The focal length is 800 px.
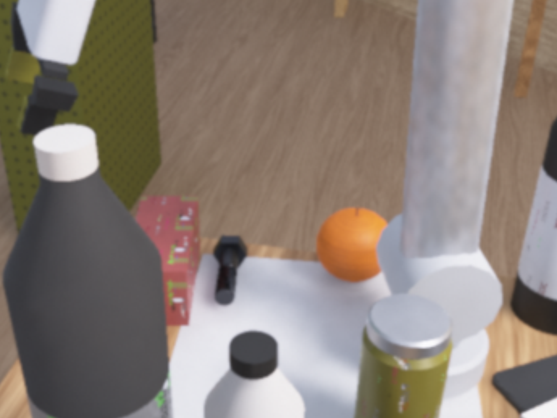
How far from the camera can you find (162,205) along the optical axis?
807 millimetres

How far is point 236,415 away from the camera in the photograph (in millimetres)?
474

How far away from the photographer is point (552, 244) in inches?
27.93

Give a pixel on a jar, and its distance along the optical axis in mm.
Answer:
(401,375), 548 mm

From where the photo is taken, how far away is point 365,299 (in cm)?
78.8

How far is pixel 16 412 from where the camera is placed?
2.113 feet

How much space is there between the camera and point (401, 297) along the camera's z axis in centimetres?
57.9

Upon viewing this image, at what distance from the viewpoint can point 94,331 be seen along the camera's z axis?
401 millimetres

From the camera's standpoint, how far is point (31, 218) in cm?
39.9
